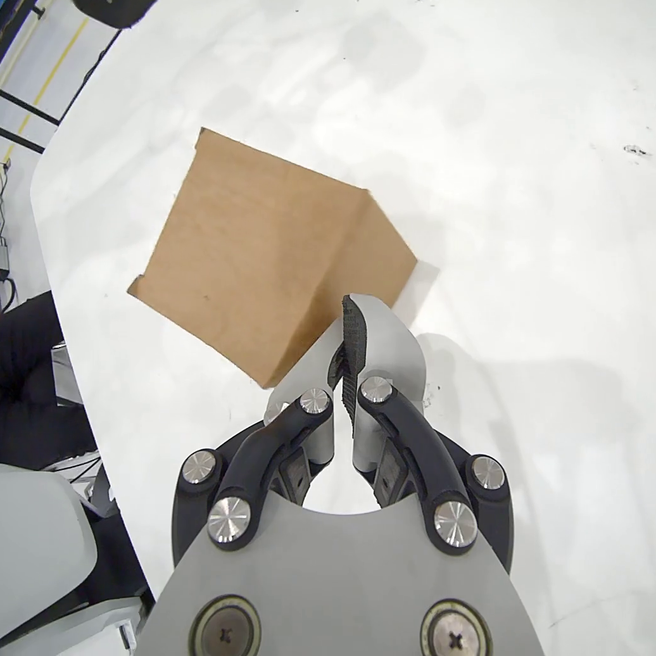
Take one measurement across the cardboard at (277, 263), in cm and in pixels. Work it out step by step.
Real size: about 7.9 cm
Endpoints: (233, 362), (319, 174)
Apparent size = sqrt((319 - 233)^2 + (362 - 174)^2) = 207 px
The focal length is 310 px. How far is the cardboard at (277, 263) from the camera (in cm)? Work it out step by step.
Depth = focal length * real size / apparent size = 310 * 7.9 / 207 = 11.8 cm
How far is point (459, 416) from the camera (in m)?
0.159
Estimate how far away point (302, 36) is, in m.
0.241
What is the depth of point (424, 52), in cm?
19.4
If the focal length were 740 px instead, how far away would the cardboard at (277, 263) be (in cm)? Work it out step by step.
Depth = focal length * real size / apparent size = 740 * 7.9 / 207 = 28.2 cm
